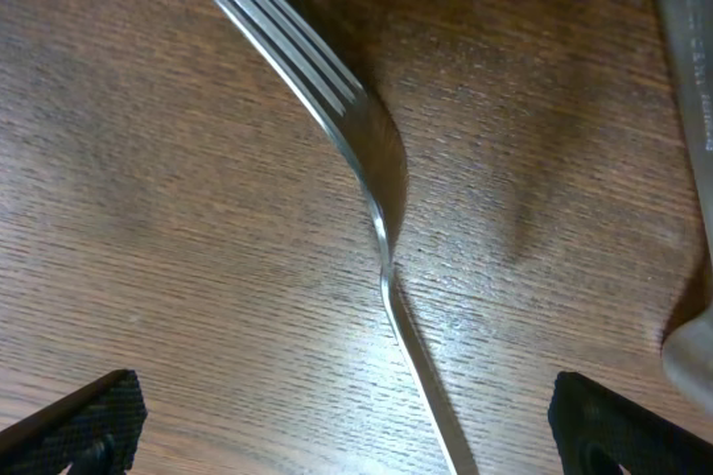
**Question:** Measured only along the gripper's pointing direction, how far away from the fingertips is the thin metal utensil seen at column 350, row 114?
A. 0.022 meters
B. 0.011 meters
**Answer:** A

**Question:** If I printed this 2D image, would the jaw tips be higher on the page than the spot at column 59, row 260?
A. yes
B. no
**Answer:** B

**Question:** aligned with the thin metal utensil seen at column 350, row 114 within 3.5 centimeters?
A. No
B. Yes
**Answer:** A

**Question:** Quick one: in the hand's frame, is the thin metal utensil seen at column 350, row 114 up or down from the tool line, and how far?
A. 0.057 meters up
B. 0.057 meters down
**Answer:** A

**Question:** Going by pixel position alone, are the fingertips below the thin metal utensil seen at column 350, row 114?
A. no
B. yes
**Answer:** B

